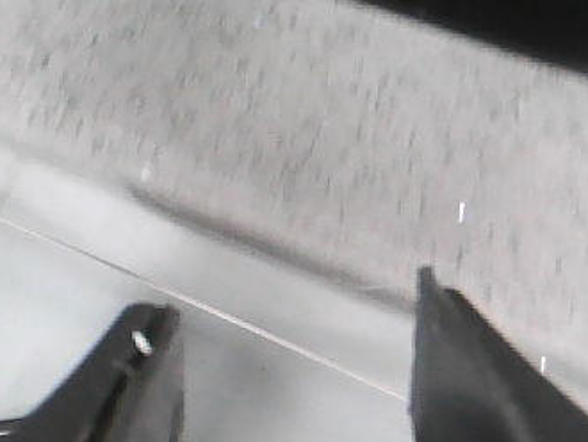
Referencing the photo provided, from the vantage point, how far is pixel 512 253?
0.27 m

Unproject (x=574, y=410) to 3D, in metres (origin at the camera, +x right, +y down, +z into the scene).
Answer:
(0.026, 0.018, 0.086)

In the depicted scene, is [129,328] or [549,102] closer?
[129,328]

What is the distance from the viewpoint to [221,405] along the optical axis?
0.97m

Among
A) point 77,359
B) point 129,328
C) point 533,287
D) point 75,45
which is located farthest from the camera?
point 77,359

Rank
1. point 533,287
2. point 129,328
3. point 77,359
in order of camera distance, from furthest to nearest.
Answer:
point 77,359 > point 533,287 > point 129,328

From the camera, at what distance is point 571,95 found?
277 mm

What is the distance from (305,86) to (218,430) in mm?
732

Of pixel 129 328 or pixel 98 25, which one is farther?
pixel 98 25

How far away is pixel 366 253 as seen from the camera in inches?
10.57

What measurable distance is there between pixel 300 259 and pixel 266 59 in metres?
0.07

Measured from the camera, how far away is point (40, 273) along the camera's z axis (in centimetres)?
108.9

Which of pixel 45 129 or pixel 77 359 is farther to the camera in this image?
pixel 77 359

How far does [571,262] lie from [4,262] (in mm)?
945

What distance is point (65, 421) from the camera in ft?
0.28

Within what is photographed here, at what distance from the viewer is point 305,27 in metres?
0.29

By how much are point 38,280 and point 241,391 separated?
0.997 feet

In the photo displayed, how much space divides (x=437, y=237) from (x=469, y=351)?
17.4 cm

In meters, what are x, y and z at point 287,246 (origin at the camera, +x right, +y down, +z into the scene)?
(-0.002, 0.008, 0.275)

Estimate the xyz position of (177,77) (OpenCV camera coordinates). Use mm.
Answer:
(-39, -48, 289)

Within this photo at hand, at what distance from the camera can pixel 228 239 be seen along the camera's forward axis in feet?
0.94

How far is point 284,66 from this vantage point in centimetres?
28.8

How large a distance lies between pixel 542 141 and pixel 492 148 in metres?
0.01
